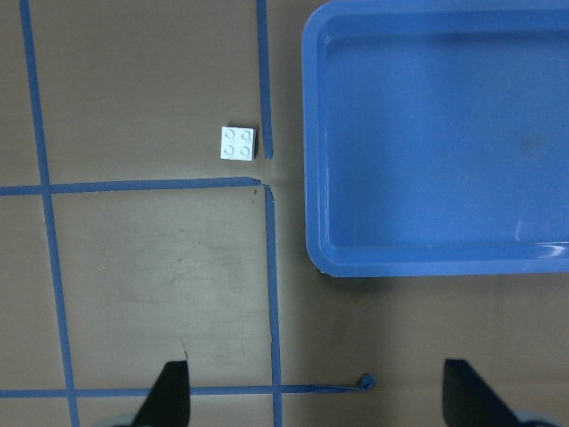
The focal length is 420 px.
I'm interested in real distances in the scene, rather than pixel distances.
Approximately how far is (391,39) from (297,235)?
223 mm

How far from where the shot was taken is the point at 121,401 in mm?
486

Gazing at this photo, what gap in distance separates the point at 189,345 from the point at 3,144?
0.298 meters

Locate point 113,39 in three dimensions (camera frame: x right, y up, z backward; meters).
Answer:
(-0.176, 0.179, -0.428)

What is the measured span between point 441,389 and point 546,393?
120 mm

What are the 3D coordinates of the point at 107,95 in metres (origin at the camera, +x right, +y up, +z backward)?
(-0.185, 0.124, -0.437)

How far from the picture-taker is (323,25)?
1.285 feet

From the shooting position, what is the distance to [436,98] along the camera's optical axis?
426 mm

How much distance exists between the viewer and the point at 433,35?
0.417 meters

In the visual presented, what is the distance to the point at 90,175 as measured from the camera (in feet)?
1.473

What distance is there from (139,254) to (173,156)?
11.5 centimetres

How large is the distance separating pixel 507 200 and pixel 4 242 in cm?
55.0

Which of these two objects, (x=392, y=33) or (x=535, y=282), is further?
(x=535, y=282)

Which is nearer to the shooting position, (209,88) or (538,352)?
(209,88)

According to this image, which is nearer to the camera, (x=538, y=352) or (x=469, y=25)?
(x=469, y=25)

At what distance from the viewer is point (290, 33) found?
1.388 feet

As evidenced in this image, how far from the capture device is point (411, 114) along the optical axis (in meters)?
0.429

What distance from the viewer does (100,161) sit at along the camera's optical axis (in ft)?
1.465

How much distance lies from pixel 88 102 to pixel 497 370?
535 millimetres

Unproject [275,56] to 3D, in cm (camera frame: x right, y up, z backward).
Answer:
(-1.0, 16.0, -42.7)

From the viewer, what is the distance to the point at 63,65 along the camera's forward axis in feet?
1.421
